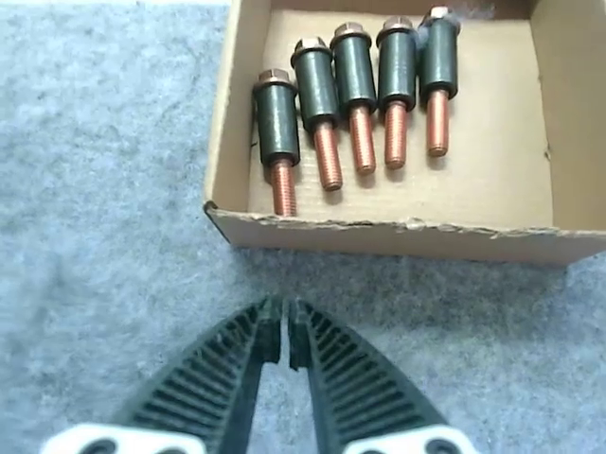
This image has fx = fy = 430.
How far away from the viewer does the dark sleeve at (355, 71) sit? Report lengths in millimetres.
195 mm
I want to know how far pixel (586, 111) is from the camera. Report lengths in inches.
6.9 in
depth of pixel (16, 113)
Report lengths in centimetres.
20.9 cm
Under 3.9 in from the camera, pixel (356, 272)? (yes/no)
no
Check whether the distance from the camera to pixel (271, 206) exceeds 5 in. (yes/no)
yes
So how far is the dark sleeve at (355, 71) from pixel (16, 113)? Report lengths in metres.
0.166 m
